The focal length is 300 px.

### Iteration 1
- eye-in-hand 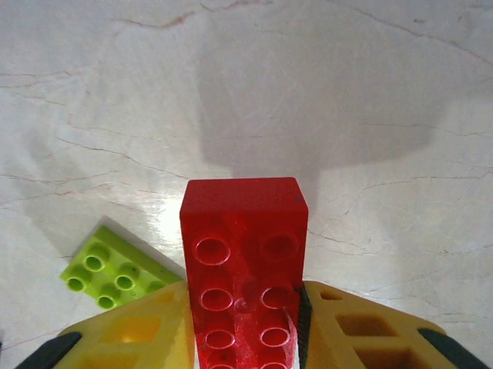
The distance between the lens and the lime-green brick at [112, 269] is one hundred thirty-nine millimetres.
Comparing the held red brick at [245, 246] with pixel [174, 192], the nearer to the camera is the held red brick at [245, 246].
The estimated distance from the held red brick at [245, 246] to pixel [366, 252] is ninety-four millimetres.

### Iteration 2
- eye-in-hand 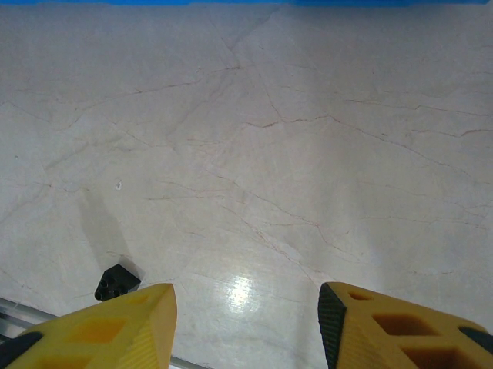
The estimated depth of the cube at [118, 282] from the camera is two hundred eighty-seven millimetres.
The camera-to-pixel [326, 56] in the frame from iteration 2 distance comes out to two hundred twenty-six millimetres.
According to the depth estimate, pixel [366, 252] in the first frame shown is one hundred forty-six millimetres from the camera.

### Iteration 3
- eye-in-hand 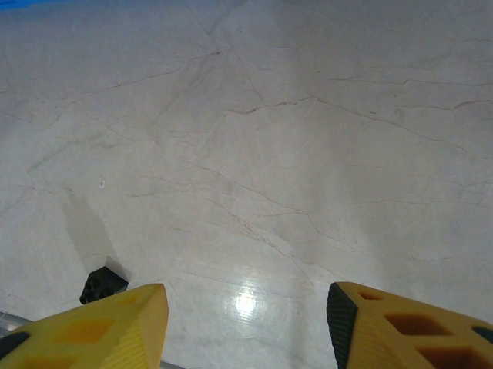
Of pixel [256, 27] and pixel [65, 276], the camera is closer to pixel [256, 27].
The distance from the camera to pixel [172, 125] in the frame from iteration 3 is two hundred fifty-six millimetres.
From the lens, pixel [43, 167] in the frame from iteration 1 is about one hundred twenty-nine millimetres away.
